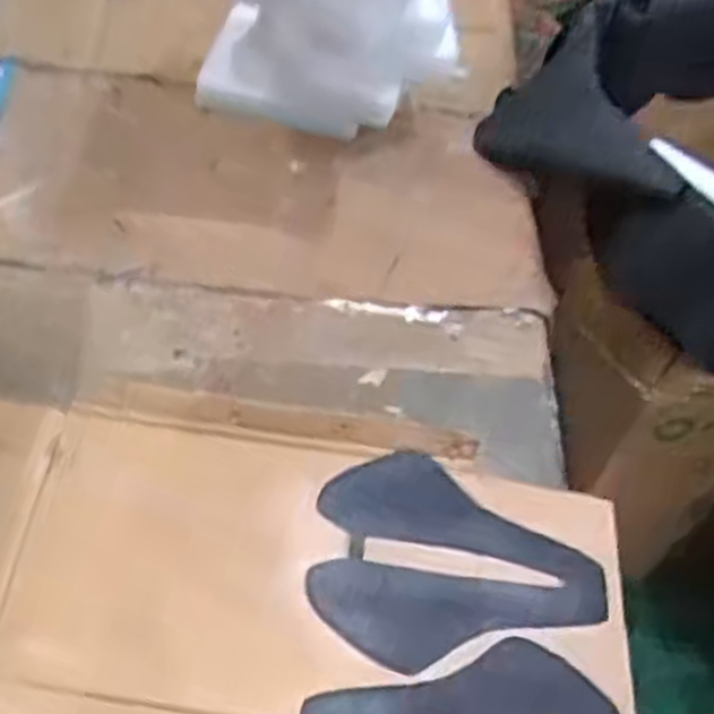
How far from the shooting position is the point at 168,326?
89.8 cm

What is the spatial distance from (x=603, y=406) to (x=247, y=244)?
505mm

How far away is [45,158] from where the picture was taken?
1.04 metres

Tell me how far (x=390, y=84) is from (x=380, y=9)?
14.6 cm

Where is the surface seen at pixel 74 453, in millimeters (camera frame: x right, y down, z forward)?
(-241, 81, 717)

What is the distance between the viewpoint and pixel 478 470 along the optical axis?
2.533ft

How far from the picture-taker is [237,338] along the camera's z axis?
2.979 ft

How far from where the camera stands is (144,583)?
65.2 centimetres

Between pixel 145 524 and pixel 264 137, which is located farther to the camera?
pixel 264 137

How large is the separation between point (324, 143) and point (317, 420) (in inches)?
19.10

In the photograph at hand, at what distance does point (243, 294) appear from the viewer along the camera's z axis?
0.95 metres

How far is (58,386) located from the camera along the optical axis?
84.9cm

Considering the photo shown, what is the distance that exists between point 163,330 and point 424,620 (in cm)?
40.7

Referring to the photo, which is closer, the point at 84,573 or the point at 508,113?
the point at 84,573

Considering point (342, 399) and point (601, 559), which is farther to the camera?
point (342, 399)

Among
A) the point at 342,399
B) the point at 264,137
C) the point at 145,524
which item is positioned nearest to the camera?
the point at 145,524

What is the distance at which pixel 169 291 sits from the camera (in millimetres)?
938

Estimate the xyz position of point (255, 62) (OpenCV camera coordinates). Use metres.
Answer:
(-0.135, -0.372, 1.163)

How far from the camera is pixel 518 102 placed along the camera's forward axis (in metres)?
1.29

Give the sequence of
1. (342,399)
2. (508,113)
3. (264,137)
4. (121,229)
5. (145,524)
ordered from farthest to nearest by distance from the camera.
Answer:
(508,113) → (264,137) → (121,229) → (342,399) → (145,524)

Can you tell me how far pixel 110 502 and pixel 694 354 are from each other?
0.75 meters

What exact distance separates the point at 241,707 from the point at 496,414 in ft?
1.36

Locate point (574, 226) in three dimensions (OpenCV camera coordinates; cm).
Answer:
(24.8, -14.6, 108.2)
